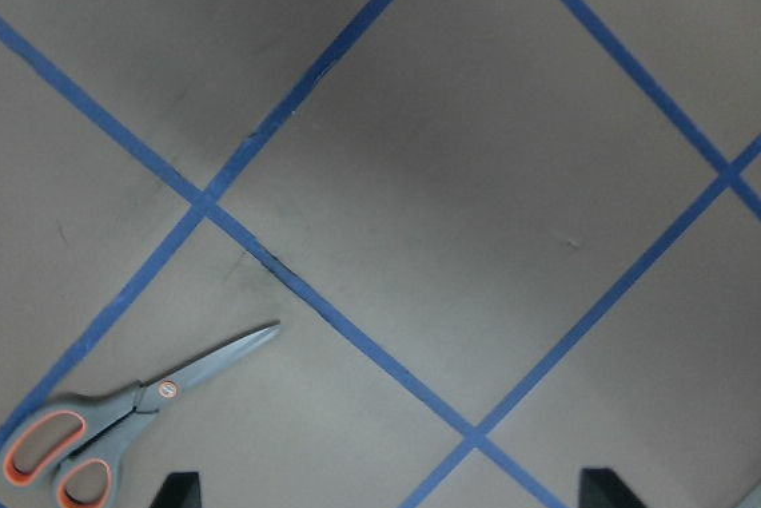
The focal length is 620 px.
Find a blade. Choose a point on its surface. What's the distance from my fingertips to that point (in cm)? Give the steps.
Where the fingertips would meet: pixel (385, 484), depth: about 16.0 cm
Blade: pixel (190, 374), depth: about 39.7 cm
Ahead = object depth - fingertip depth = 39.7 - 16.0 = 23.7 cm
Right of the fingertips: about -10.8 cm
Down from the fingertips: about 1.6 cm
Straight-line distance = sqrt(ahead^2 + right^2 + down^2) = sqrt(23.7^2 + (-10.8)^2 + 1.6^2) = 26.1 cm
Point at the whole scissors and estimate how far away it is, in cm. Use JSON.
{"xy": [98, 428], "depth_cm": 39.1}
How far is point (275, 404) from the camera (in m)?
0.408
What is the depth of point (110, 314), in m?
0.388
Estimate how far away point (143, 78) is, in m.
0.363
